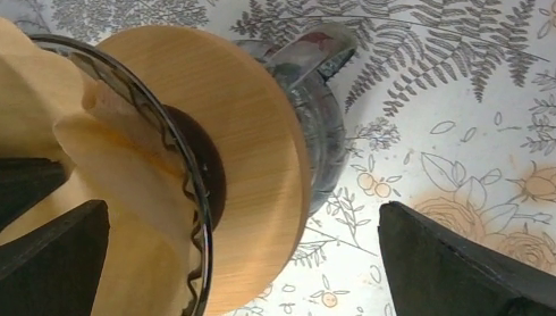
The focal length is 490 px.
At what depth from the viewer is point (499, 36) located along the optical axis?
0.798ft

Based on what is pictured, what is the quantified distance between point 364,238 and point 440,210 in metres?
0.044

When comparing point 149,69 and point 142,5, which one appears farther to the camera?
point 142,5

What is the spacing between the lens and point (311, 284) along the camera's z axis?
0.301 metres

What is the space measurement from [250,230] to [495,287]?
0.111 meters

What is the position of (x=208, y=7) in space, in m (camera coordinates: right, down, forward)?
(-0.042, -0.090, 0.289)

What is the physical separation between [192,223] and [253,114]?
2.16 inches

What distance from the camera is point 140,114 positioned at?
13.4 cm

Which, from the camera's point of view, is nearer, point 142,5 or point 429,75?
point 429,75

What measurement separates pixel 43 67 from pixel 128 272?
0.068 m

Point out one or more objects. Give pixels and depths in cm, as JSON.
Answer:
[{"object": "dripper", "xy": [260, 134], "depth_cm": 17.7}]

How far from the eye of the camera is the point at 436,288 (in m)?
0.108

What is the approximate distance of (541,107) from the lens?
243 mm

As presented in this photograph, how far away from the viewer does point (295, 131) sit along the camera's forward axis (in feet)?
0.574

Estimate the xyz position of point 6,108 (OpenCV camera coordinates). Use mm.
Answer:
(-82, -15, 141)

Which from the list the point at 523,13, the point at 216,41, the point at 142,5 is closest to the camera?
the point at 216,41

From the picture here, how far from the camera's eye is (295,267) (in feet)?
0.990

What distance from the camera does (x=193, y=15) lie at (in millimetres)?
293
